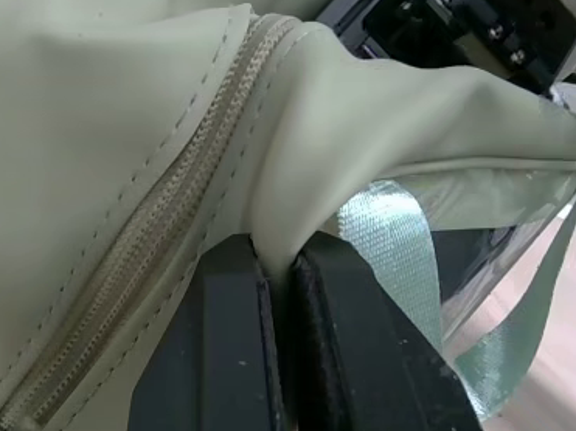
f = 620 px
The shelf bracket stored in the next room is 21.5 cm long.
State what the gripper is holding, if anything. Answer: A fold of the pale grey-green bag-like item
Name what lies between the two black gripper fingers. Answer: A fold of pale, smooth material
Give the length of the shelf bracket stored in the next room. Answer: The shelf bracket is 21.5 cm long.
How much distance separates the camera from the surface at <193, 244>? Answer in cm. Round it. Digits only. Answer: 10
Quick sanity check: the surface at <174, 348> more than 3.4 centimeters out from the camera? Reply YES or NO. Answer: YES
distance from camera to the surface at <405, 206>? Answer in cm. Round it. Digits only. Answer: 11
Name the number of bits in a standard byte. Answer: Eight bits
From this vantage point, how far off is the zipper @ <148, 265>? Answer in cm. Round it. Digits only. Answer: 10
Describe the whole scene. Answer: A close-up shows a pale grey-green item with a smooth surface, stitched seams and a zipper running diagonally on the left. Two black gripper fingers at the bottom pinch a fold of it. On the right are a shiny pale green strap and a clear panel, with black mechanical parts at the top.
